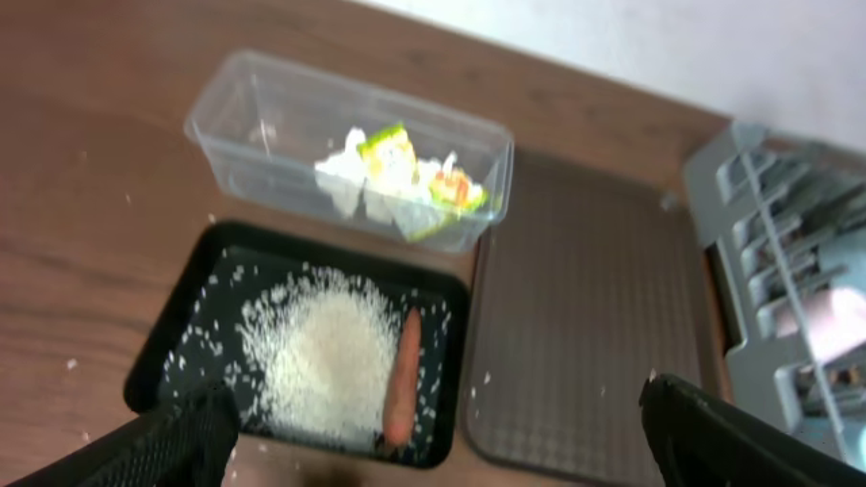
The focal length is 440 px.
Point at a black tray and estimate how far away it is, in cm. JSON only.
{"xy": [275, 254], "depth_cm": 46.6}
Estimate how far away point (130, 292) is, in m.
0.417
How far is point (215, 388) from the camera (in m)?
0.090
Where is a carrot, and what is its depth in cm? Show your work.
Pixel: (398, 420)
Edge pixels: (396, 445), (408, 312)
Size in pixels = sqrt((408 - 396)^2 + (445 - 312)^2) = 134 px
True size ≈ 12.5 cm
Distance = focal length * true size / size in pixels = 440 * 12.5 / 134 = 41.0 cm
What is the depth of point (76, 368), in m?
0.376
